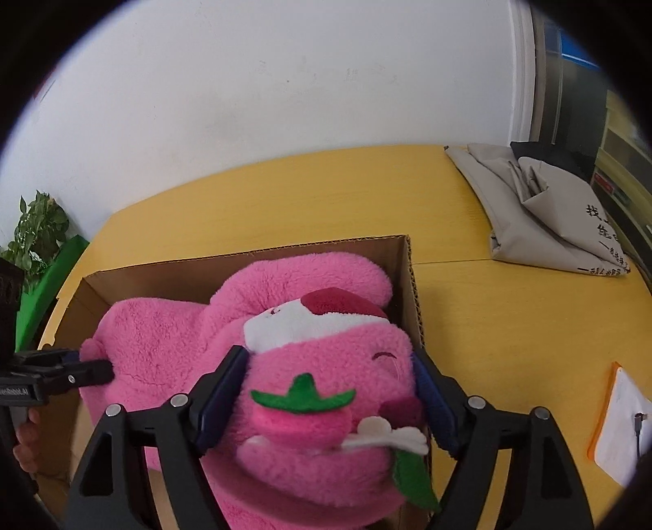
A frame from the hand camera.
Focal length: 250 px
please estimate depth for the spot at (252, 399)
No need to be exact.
3 inches.
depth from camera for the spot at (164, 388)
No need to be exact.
4 inches.
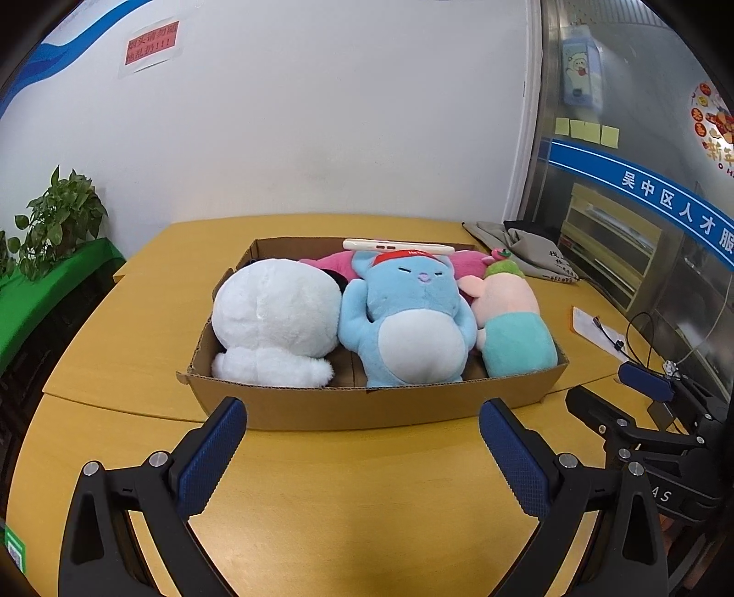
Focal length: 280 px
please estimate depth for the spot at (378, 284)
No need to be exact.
13 inches.
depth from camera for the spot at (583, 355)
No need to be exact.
17 inches.
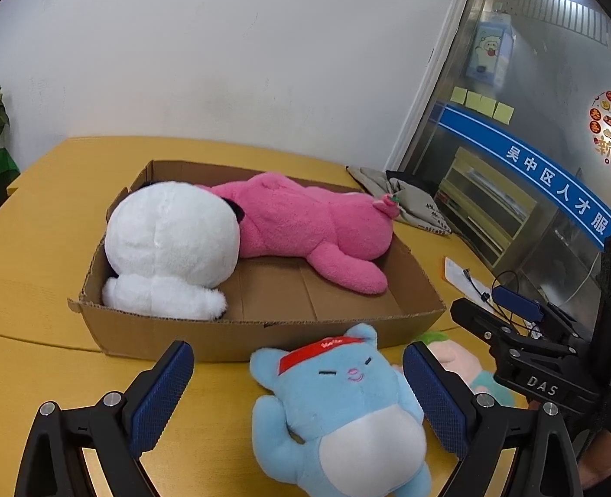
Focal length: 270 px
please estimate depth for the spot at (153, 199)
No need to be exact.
9 inches.
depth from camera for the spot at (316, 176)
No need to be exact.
33 inches.
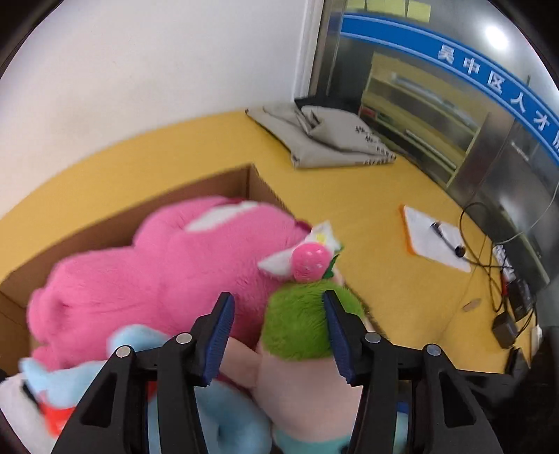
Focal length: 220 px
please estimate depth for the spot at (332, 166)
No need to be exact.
17 inches.
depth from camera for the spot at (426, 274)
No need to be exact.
11 inches.
